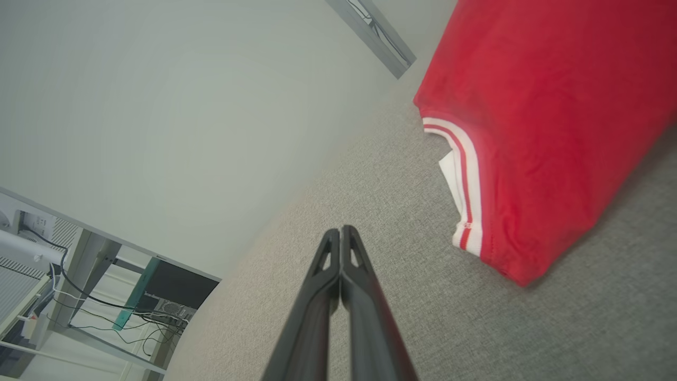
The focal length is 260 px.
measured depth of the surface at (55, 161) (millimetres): 638
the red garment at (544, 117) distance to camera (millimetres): 140
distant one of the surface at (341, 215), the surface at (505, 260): surface at (341, 215)
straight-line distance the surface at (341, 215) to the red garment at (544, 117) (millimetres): 207
